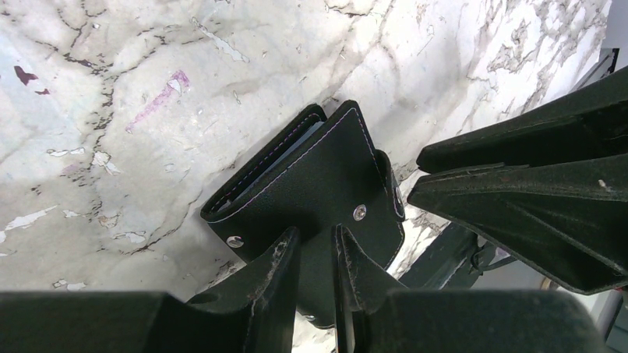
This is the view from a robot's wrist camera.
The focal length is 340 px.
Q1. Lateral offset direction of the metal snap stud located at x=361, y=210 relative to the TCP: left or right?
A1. right

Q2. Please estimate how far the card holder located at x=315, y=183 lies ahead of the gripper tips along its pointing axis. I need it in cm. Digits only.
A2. 1.6

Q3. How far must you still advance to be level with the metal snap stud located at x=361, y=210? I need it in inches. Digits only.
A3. 0.9

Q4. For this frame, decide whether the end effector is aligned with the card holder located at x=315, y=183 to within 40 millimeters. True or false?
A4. True.

